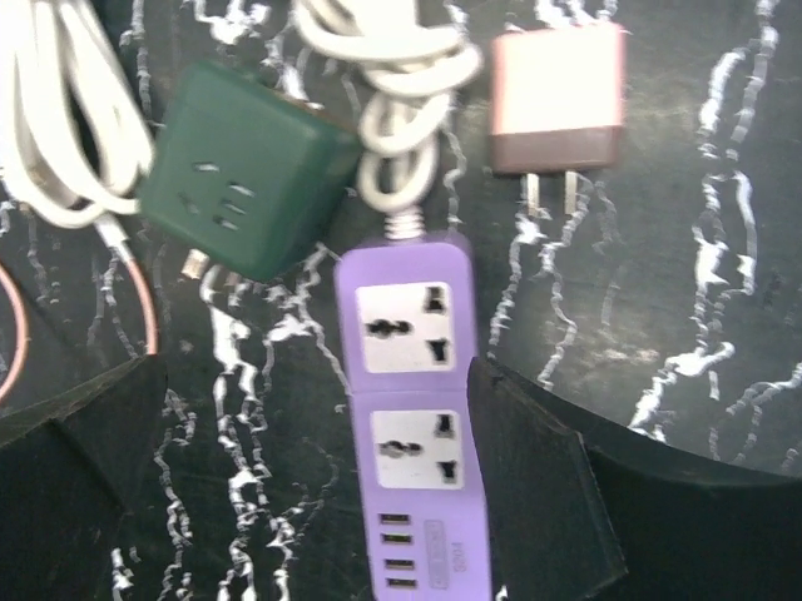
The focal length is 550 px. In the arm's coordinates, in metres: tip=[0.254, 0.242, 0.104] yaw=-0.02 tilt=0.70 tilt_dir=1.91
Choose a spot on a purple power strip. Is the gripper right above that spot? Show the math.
Purple power strip: at (404, 281)
Where the gripper would land: (361, 320)
Offset right in the picture ≈ 0.016 m
Offset up in the picture ≈ 0.015 m
Picture right, in the arm's axes = (cos(yaw), sin(yaw)) = (cos(-0.02), sin(-0.02)) = (1.000, -0.020)
Picture up, in the arm's axes = (-sin(yaw), cos(yaw)) = (0.020, 1.000)
Move = offset right × picture right + offset up × picture up = 0.016 × (1.000, -0.020) + 0.015 × (0.020, 1.000) = (0.016, 0.015) m
Target = tip + move = (0.254, 0.242) + (0.016, 0.015) = (0.270, 0.257) m
Length of the move = √(0.016² + 0.015²) = 0.022 m
Lined up (within 0.02 m)? 0.022 ≥ 0.02, so no
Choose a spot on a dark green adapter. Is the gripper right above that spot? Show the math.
Dark green adapter: at (244, 184)
Where the gripper would land: (361, 320)
Offset right in the picture ≈ -0.032 m
Offset up in the picture ≈ 0.049 m
Picture right, in the arm's axes = (cos(yaw), sin(yaw)) = (cos(-0.02), sin(-0.02)) = (1.000, -0.020)
Picture up, in the arm's axes = (-sin(yaw), cos(yaw)) = (0.020, 1.000)
Move = offset right × picture right + offset up × picture up = -0.032 × (1.000, -0.020) + 0.049 × (0.020, 1.000) = (-0.031, 0.050) m
Target = tip + move = (0.254, 0.242) + (-0.031, 0.050) = (0.223, 0.292) m
Length of the move = √((-0.031)² + 0.050²) = 0.059 m
Lined up (within 0.02 m)? 0.059 ≥ 0.02, so no
